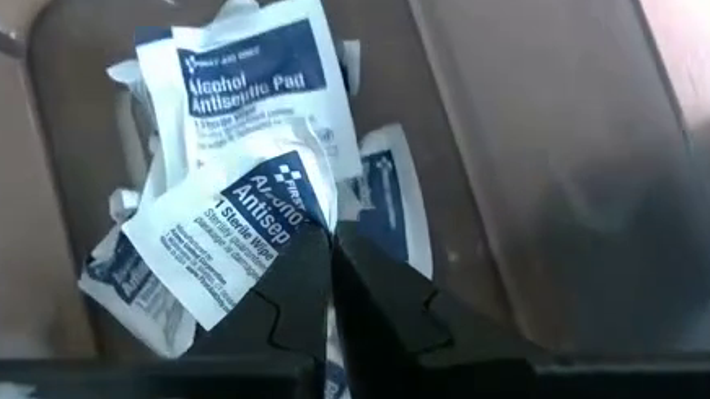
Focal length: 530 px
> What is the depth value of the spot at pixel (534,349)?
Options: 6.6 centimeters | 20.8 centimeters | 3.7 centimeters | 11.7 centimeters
6.6 centimeters
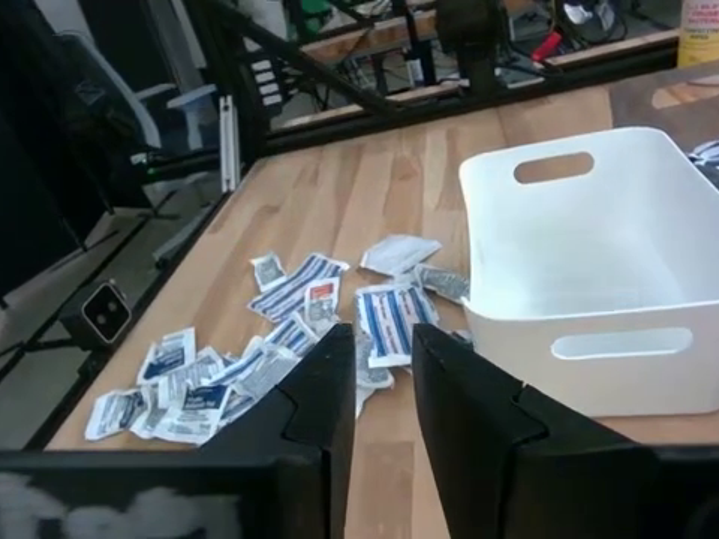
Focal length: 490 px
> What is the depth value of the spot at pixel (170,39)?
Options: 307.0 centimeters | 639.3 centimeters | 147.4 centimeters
307.0 centimeters
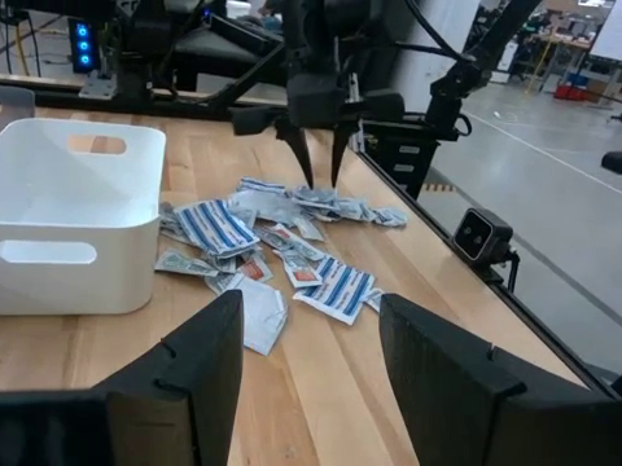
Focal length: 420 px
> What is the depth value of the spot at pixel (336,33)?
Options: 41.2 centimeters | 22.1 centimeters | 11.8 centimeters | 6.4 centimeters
41.2 centimeters
